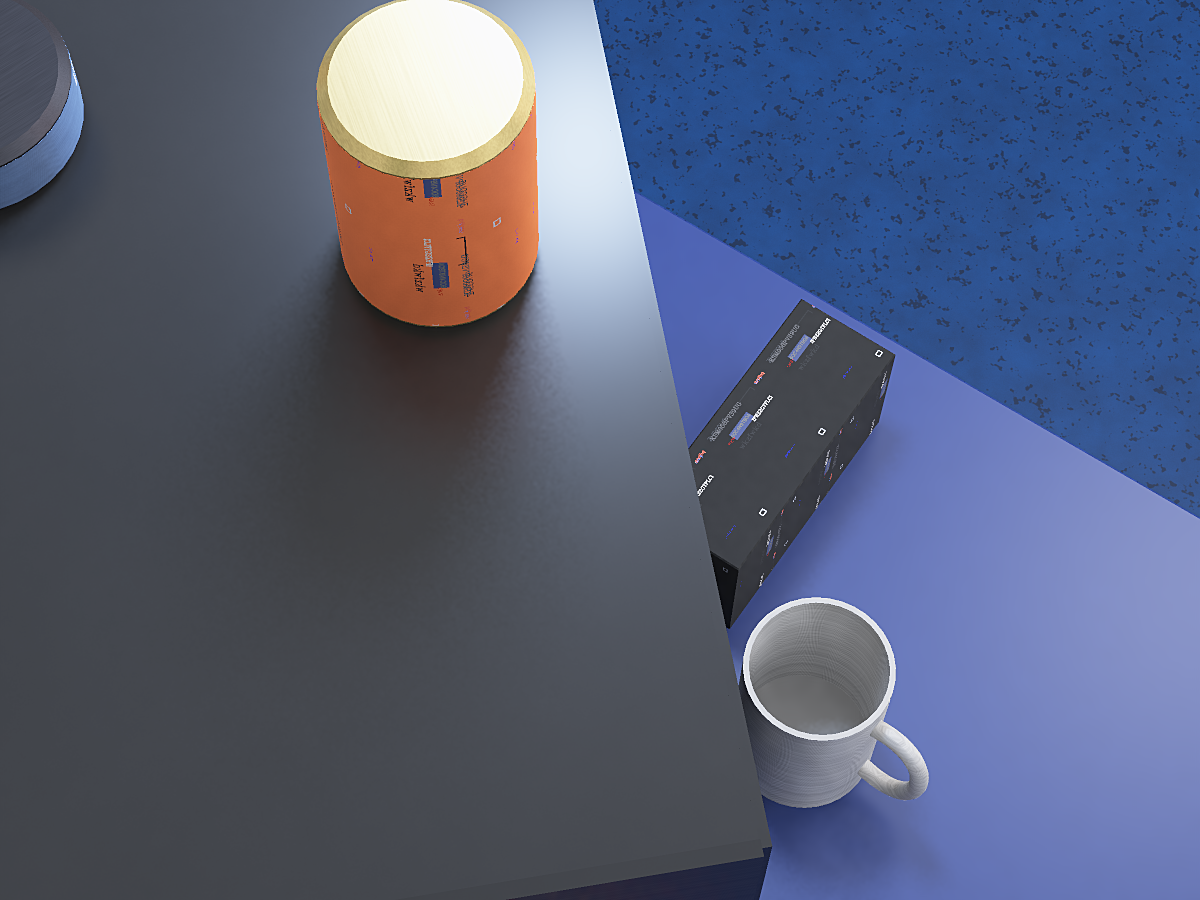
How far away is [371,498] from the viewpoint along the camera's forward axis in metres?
0.89

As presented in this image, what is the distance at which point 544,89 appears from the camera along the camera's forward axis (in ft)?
3.16

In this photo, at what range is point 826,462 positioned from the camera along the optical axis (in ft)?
4.54

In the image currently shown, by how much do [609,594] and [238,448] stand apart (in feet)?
0.48

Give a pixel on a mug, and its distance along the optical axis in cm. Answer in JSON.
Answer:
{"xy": [822, 693], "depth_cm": 138.6}

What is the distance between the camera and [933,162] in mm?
2363

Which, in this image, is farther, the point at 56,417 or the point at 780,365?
the point at 780,365

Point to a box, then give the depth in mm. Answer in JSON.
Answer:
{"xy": [783, 444], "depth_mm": 1363}

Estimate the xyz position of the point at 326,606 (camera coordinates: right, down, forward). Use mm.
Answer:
(-96, 55, 867)

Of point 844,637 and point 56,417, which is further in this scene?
point 844,637

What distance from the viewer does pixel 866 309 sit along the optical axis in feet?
7.52

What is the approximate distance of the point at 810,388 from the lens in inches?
54.26

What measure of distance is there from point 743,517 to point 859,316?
3.188ft

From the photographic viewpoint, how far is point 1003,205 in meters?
2.34

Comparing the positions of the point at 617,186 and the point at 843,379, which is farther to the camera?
the point at 843,379

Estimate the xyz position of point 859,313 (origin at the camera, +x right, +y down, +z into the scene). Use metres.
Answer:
(0.240, -0.126, 2.289)

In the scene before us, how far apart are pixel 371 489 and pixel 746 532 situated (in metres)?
0.48

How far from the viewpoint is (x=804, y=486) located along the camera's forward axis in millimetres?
1365

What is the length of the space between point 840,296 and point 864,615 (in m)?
1.03
